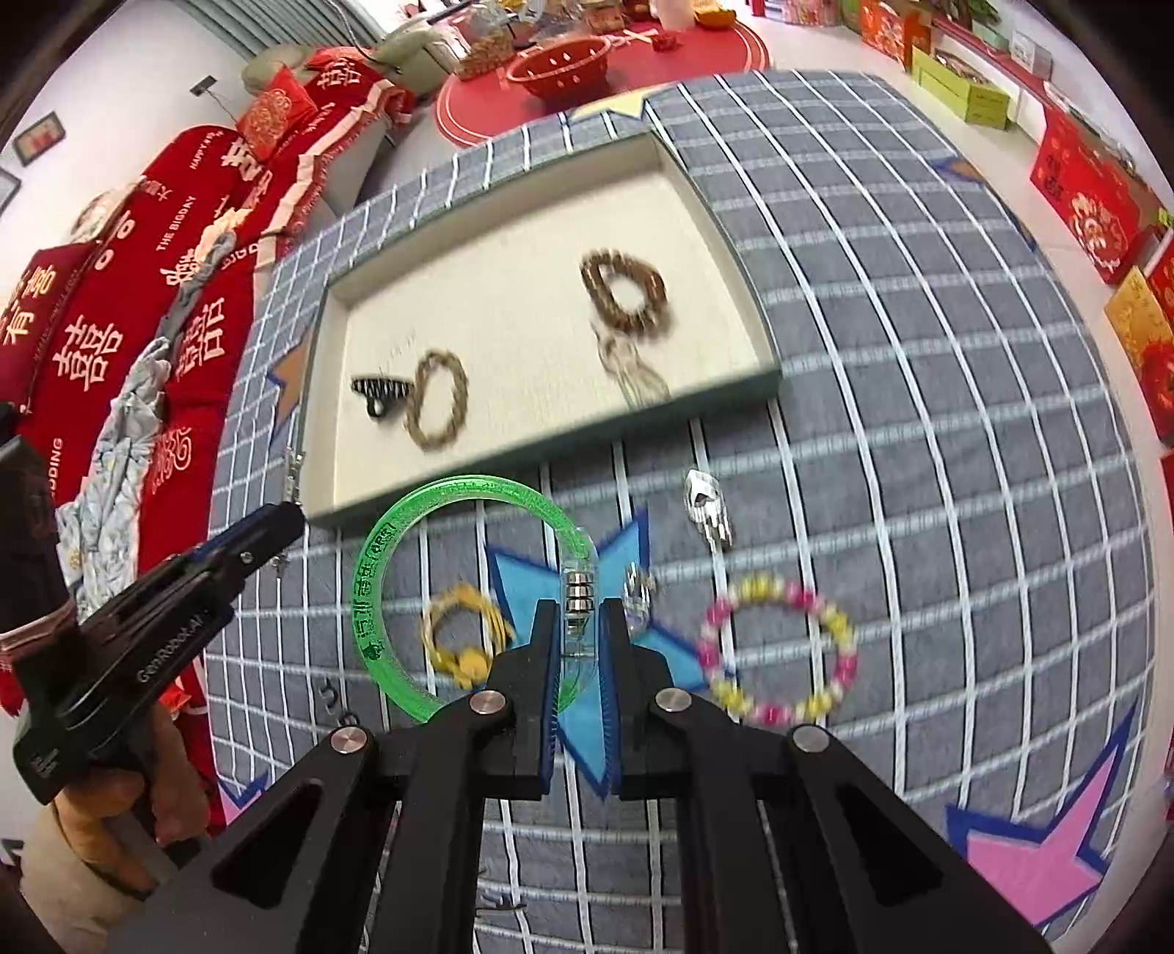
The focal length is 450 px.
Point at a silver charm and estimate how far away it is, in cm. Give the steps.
Pixel: (706, 511)
Edges: (696, 470), (717, 550)
Size in the image = √((717 − 696)² + (550 − 470)²) = 83 px
Actual size ≈ 3.7 cm
Distance from the camera = focal length × actual size / size in the image = 450 × 3.7 / 83 = 20.1 cm
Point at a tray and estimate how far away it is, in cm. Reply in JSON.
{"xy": [483, 282], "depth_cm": 27.6}
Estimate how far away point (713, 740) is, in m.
0.06
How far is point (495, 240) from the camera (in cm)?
28.4
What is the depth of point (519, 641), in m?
0.21
